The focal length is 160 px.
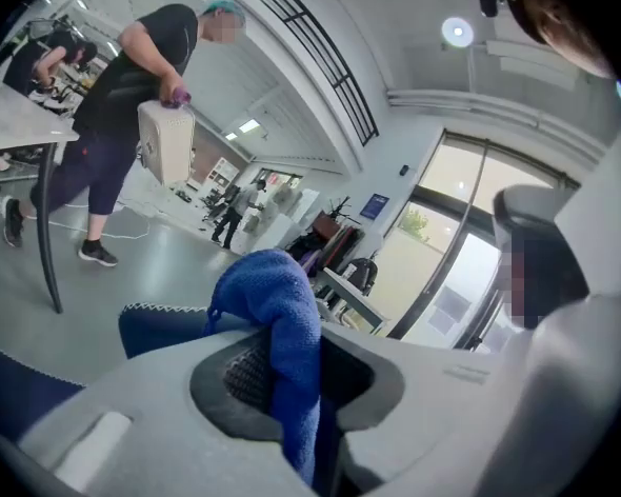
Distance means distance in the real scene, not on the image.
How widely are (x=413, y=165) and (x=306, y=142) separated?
2266mm

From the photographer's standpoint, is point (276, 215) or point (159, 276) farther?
point (276, 215)

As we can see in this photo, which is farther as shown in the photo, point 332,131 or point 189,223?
point 189,223

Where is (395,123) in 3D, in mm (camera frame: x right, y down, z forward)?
(1944, -2744, 2776)

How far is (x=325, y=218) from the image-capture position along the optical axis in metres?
2.095

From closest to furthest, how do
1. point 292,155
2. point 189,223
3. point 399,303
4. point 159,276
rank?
point 159,276, point 399,303, point 189,223, point 292,155

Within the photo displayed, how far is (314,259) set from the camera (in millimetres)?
2077

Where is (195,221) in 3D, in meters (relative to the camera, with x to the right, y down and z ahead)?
(-2.579, -0.596, 3.015)

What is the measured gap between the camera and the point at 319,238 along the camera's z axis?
82.43 inches

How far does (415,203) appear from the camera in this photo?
239.4 cm

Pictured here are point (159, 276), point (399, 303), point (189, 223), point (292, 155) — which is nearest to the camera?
point (159, 276)

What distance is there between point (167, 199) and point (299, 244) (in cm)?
343.6

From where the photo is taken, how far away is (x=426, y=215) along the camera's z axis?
2246 millimetres

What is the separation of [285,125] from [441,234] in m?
3.628

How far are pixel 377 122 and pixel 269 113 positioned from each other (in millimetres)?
2394

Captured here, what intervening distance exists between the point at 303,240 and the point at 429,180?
8.230ft

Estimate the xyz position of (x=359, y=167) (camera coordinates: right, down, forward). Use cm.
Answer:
(96.8, -155.1, 282.9)

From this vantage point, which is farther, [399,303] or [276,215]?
[276,215]

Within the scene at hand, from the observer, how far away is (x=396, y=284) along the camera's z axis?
2143 millimetres

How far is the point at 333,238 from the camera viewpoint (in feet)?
6.886

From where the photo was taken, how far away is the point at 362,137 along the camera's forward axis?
2.790 meters

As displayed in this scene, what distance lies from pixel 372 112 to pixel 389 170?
5.079ft

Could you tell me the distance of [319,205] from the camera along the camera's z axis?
2.818 metres
